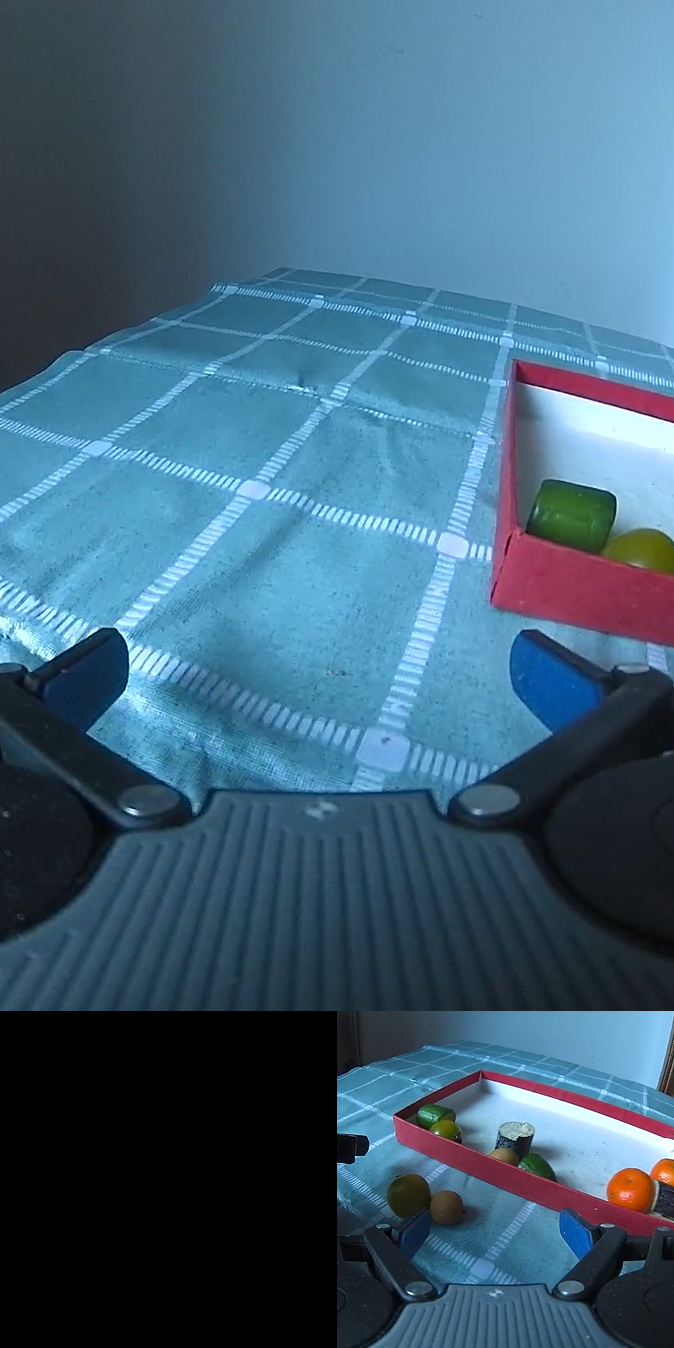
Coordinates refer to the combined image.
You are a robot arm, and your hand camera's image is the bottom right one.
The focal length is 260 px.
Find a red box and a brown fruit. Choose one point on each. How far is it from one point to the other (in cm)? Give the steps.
Red box: pixel (542, 1186), depth ≈ 20.0 cm
Brown fruit: pixel (445, 1206), depth ≈ 18.3 cm
Gap across the image ≈ 7.4 cm
Depth gap = 20.0 - 18.3 = 1.7 cm
Distance = √(gap across the image² + depth gap²) = √(7.4² + 1.7²) = 7.6 cm
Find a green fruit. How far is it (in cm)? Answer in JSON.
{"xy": [409, 1195], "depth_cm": 18.0}
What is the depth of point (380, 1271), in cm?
6.6
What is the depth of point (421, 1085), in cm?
41.7
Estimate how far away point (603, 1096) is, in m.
0.46
